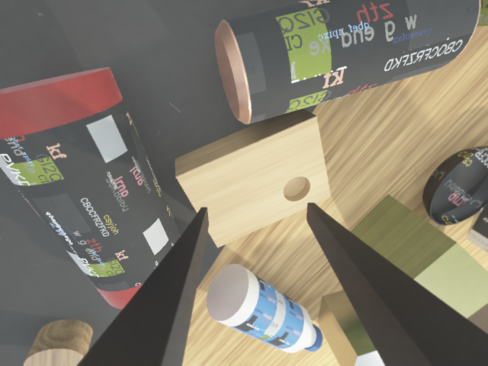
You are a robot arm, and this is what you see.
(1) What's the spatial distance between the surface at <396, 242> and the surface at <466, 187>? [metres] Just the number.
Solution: 0.125
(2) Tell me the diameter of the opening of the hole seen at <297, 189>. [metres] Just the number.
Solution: 0.021
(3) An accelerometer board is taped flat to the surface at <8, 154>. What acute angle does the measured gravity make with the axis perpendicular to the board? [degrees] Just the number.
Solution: 22
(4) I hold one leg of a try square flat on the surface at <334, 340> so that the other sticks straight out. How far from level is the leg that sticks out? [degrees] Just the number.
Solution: 0
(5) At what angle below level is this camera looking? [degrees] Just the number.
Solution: 57
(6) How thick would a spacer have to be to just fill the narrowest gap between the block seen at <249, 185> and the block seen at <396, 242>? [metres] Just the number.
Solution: 0.087
